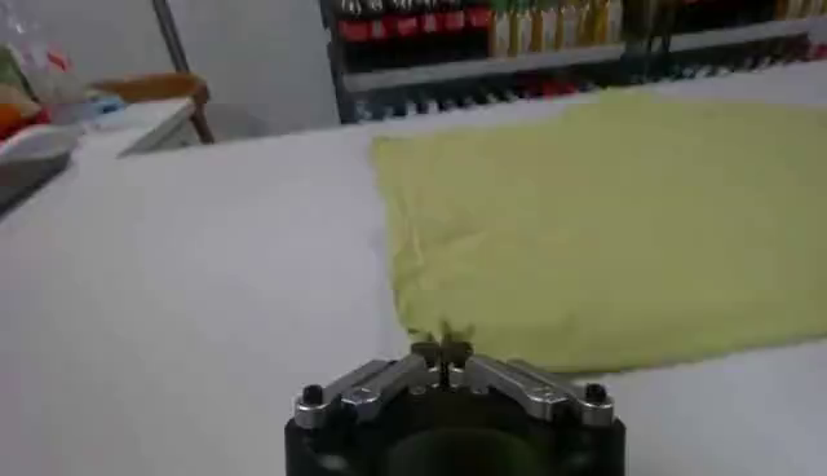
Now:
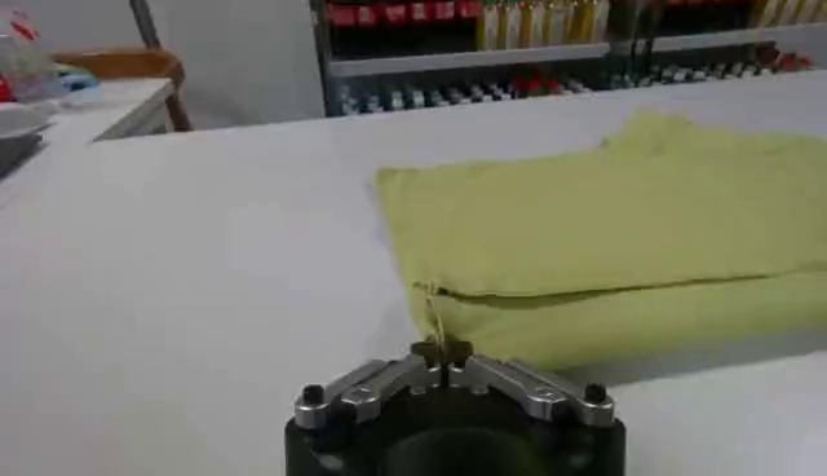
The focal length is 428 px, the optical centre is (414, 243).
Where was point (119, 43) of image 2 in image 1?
[150, 70]
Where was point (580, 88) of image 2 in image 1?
[595, 88]
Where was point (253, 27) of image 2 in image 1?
[274, 47]
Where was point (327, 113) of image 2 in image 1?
[341, 124]
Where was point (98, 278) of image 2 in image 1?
[107, 280]
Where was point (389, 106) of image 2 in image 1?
[403, 115]
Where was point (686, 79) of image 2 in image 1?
[707, 76]
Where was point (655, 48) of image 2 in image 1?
[673, 46]
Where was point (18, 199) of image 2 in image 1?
[46, 212]
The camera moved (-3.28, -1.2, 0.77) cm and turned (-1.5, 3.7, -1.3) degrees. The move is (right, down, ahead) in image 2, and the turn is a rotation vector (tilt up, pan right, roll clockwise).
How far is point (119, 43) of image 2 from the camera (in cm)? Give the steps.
Same point in image 1: (150, 70)
Lens distortion: small
With the camera's turn undone = (150, 70) rotated by (1.5, -3.7, 1.3) degrees = (111, 42)
Shift in x = 111 - 119 = -8 px, too small to triangulate
Depth ≈ 160.5 cm
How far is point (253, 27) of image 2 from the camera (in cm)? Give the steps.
Same point in image 1: (274, 47)
Lens distortion: small
With the camera's turn undone = (274, 47) rotated by (1.5, -3.7, 1.3) degrees = (246, 25)
Shift in x = 246 - 253 = -7 px, too small to triangulate
Depth ≈ 164.8 cm
